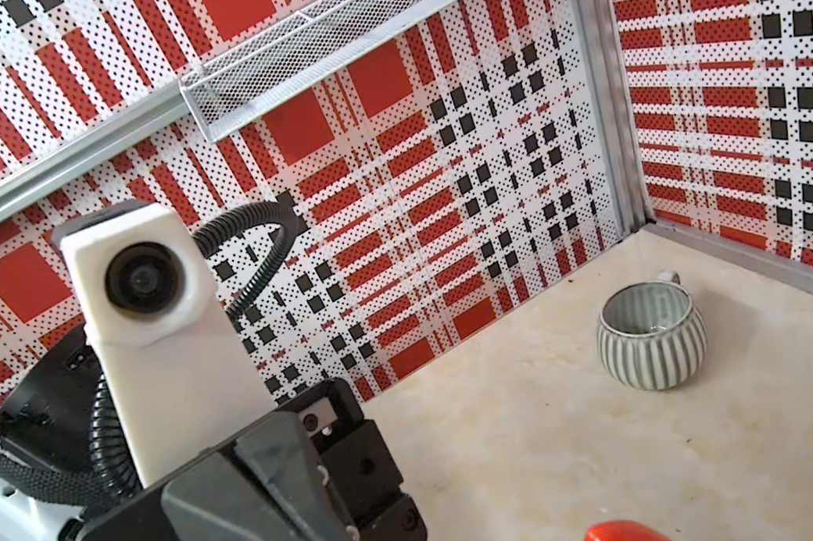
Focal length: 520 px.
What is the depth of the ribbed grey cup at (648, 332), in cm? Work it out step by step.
Actual size ≈ 10.8 cm
Edge pixels: (630, 286), (670, 387)
Apparent size = √((670 − 630)² + (387 − 286)²) = 109 px
Depth = focal length × actual size ÷ apparent size = 520 × 10.8 ÷ 109 = 51.5 cm
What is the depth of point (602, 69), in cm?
71.1
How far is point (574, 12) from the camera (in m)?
0.686
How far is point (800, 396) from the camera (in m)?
0.473
